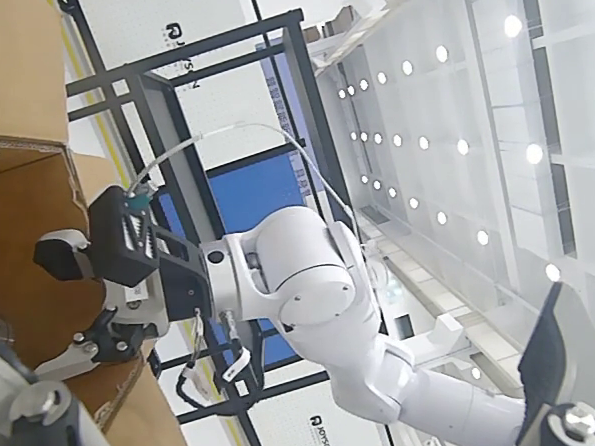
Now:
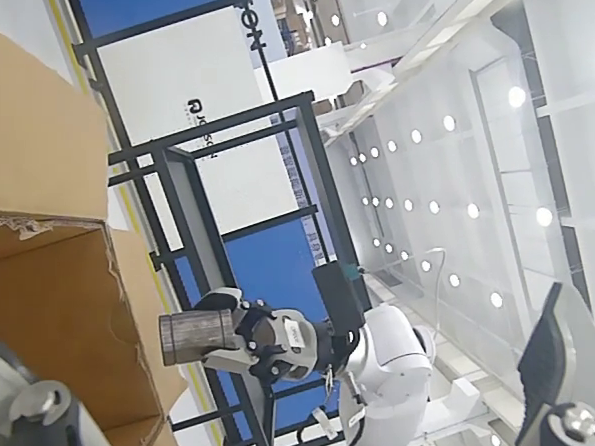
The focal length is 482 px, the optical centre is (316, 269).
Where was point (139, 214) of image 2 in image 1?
[119, 148]
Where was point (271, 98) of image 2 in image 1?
[255, 19]
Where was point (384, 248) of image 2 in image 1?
[372, 185]
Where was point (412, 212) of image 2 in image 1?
[401, 148]
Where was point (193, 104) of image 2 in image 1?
[172, 28]
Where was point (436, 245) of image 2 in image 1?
[425, 182]
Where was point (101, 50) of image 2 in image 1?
out of view
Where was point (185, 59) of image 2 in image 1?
out of view
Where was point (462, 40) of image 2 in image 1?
out of view
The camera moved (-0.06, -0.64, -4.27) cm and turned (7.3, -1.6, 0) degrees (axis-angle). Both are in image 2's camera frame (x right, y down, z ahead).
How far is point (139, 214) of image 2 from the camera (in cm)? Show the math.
In image 1: (119, 148)
Lens distortion: small
Without the rotation = (119, 148) rotated by (-7.3, 1.6, 0) degrees = (139, 213)
Parallax in y = 213 − 214 = -1 px, too small to triangulate
Depth by eye ≈ 333.2 cm
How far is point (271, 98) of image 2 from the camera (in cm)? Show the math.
In image 1: (255, 19)
Lens distortion: small
Without the rotation = (255, 19) rotated by (-7.3, 1.6, 0) degrees = (272, 93)
Parallax in y = 93 − 98 = -5 px, too small to triangulate
Depth by eye ≈ 311.5 cm
